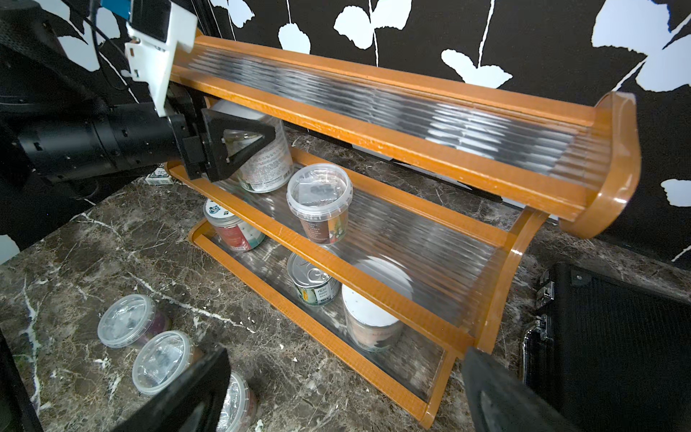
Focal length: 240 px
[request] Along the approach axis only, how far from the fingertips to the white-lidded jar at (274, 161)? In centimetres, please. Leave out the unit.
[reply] 25.5
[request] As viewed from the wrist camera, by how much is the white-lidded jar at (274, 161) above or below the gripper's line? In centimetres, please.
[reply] 1.1 up
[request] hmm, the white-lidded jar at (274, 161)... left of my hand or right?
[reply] left
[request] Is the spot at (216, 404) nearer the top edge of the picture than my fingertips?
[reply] no
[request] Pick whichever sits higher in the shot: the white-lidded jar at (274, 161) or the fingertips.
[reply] the white-lidded jar at (274, 161)
